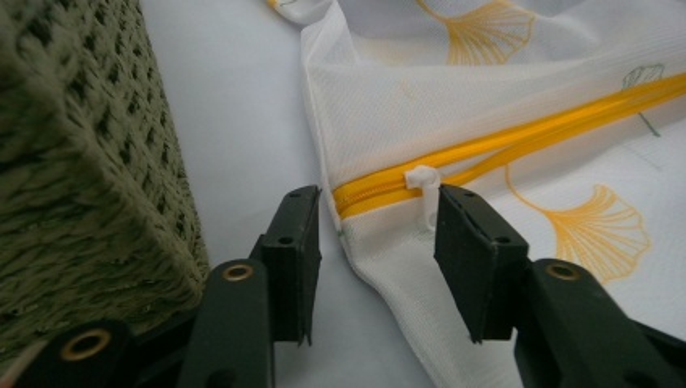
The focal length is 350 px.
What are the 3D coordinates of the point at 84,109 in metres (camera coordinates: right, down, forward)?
(-0.048, -0.016, 0.064)

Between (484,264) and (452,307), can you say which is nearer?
(484,264)

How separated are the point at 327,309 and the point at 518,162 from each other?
0.324 feet

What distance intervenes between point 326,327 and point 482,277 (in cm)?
5.5

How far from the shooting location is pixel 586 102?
0.15 meters

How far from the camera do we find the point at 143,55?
0.15 meters

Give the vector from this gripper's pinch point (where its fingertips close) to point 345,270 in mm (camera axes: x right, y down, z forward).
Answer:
(-9, 18, 4)

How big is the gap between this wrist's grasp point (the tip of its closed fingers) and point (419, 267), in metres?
0.02

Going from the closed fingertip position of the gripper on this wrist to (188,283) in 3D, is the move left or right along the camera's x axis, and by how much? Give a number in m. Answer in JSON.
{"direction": "left", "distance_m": 0.049}

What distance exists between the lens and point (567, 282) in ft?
0.20

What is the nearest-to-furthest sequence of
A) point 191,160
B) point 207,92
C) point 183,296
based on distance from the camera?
1. point 183,296
2. point 191,160
3. point 207,92

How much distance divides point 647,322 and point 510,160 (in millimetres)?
69

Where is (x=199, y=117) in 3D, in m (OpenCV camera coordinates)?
(-0.068, -0.036, 0.165)

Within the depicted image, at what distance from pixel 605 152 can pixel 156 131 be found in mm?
180

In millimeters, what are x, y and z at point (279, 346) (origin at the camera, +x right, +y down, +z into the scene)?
(-19, 45, 104)

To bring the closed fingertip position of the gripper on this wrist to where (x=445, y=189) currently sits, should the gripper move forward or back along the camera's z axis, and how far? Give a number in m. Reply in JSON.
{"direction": "back", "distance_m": 0.021}

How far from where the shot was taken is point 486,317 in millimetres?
70

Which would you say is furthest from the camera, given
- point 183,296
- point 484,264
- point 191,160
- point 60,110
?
point 191,160

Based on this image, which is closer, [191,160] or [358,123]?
[358,123]

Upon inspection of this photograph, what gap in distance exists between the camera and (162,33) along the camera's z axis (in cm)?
21.1

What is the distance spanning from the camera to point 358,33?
20.3cm

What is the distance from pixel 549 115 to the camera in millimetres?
145

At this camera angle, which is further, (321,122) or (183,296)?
(321,122)

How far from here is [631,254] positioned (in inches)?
4.79

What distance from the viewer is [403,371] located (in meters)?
0.10

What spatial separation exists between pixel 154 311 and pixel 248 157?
0.250ft

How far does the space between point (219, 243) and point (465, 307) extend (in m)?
0.09
